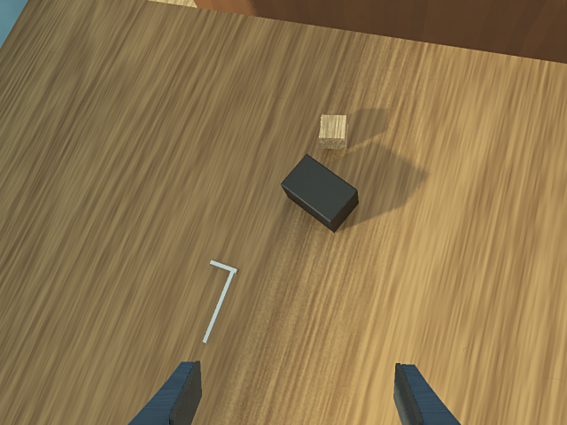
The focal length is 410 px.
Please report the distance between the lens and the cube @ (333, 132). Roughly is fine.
42 cm

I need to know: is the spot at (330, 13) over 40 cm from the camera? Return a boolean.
true

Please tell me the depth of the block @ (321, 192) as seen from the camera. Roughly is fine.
39 cm

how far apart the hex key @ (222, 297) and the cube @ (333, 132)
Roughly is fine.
20 cm

